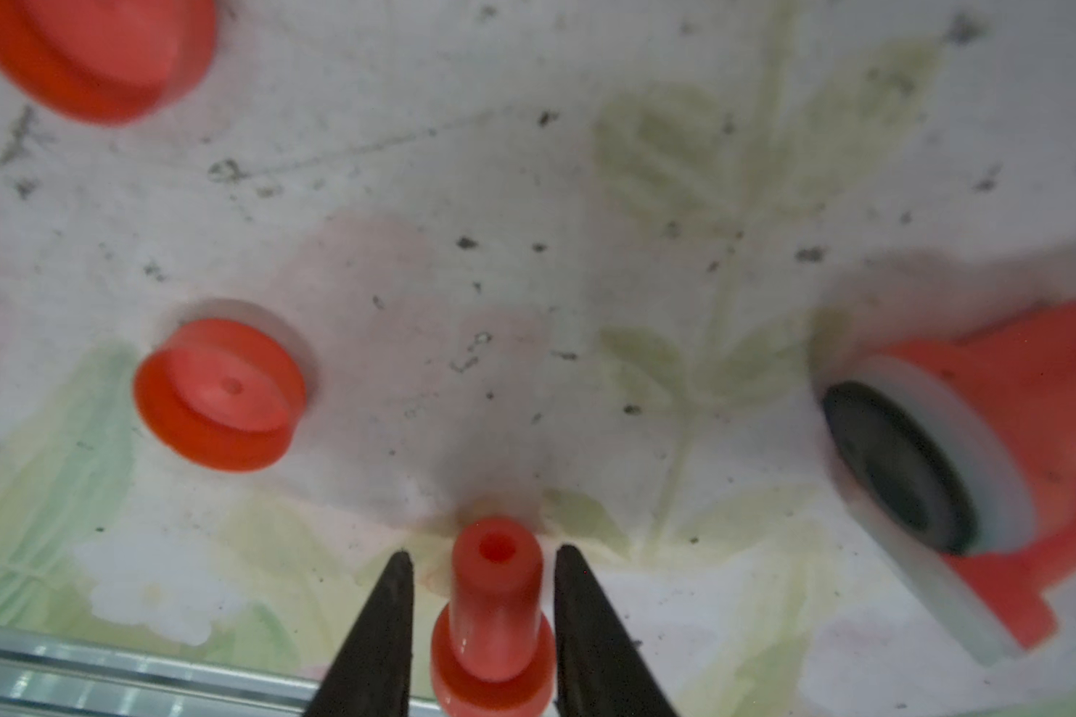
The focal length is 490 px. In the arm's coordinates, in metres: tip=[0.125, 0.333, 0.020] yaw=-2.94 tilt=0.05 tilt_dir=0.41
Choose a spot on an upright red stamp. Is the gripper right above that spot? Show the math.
Upright red stamp: pixel (493, 635)
Spot straight below the gripper: (481, 576)
Gap right in the picture ≈ 0.003 m
Gap up in the picture ≈ -0.003 m
Picture right, in the arm's axes = (cos(yaw), sin(yaw)) = (cos(-2.94), sin(-2.94)) = (-0.980, -0.200)
Picture up, in the arm's axes = (-sin(yaw), cos(yaw)) = (0.200, -0.980)
Move = gap right × picture right + gap up × picture up = 0.003 × (-0.980, -0.200) + (-0.003) × (0.200, -0.980) = (-0.004, 0.002) m
Target = tip + move = (0.125, 0.333) + (-0.004, 0.002) = (0.121, 0.335) m
Length of the move = √((-0.004)² + 0.002²) = 0.004 m
Lined up (within 0.02 m)? 0.004 < 0.02, so yes
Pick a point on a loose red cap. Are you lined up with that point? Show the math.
Loose red cap: pixel (222, 395)
Spot straight below the gripper: (481, 576)
Gap right in the picture ≈ -0.047 m
Gap up in the picture ≈ 0.034 m
Picture right, in the arm's axes = (cos(yaw), sin(yaw)) = (cos(-2.94), sin(-2.94)) = (-0.980, -0.200)
Picture up, in the arm's axes = (-sin(yaw), cos(yaw)) = (0.200, -0.980)
Move = gap right × picture right + gap up × picture up = -0.047 × (-0.980, -0.200) + 0.034 × (0.200, -0.980) = (0.053, -0.024) m
Target = tip + move = (0.125, 0.333) + (0.053, -0.024) = (0.178, 0.309) m
Length of the move = √(0.053² + (-0.024)²) = 0.058 m
Lined up (within 0.02 m)? 0.058 ≥ 0.02, so no
